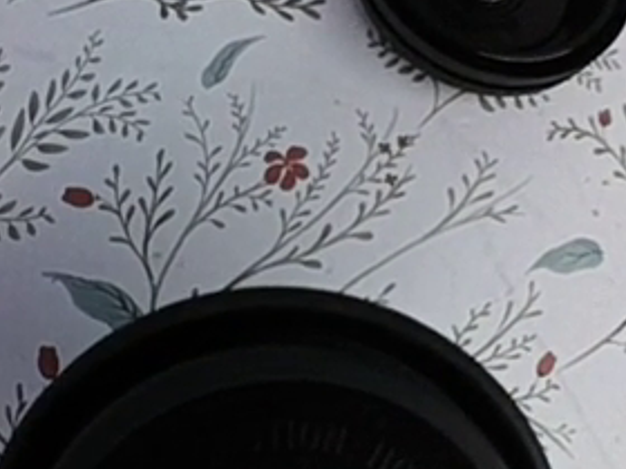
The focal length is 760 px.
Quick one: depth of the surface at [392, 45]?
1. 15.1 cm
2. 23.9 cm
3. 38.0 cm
2.
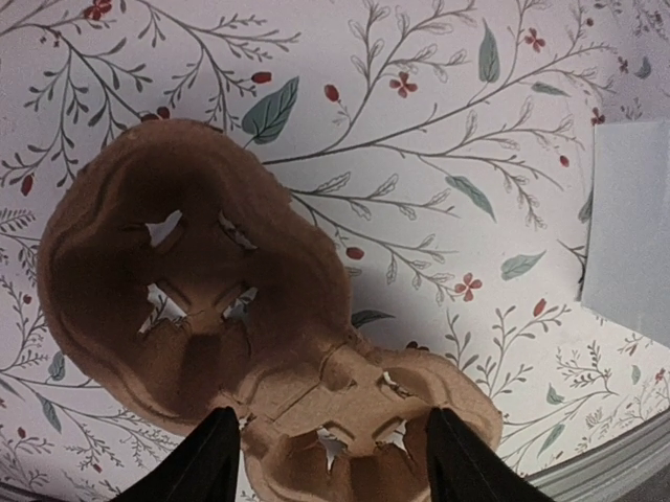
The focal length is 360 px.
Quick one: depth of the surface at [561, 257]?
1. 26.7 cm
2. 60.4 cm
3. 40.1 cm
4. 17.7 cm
4.
